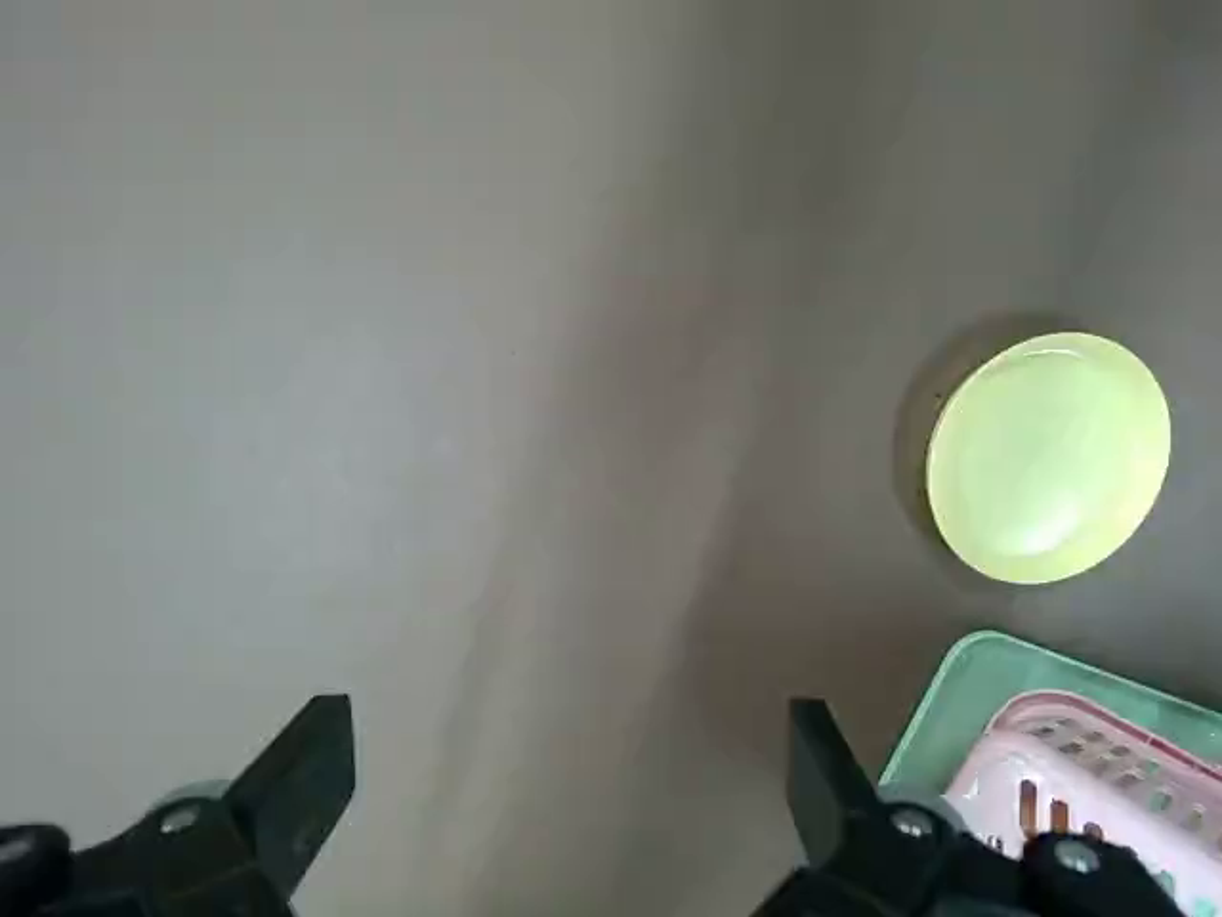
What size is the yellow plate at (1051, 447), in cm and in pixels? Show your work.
True size ≈ 18.5 cm
Edge pixels: (955, 552), (1142, 364)
Size in pixels = sqrt((1142 - 955)^2 + (552 - 364)^2) = 265 px
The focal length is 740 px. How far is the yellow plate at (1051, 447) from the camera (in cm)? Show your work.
Depth = focal length * true size / size in pixels = 740 * 18.5 / 265 = 51.7 cm
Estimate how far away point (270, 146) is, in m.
0.448
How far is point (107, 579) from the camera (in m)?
0.498
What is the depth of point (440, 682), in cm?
54.0
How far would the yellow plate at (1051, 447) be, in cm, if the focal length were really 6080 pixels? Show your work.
Depth = focal length * true size / size in pixels = 6080 * 18.5 / 265 = 424.5 cm
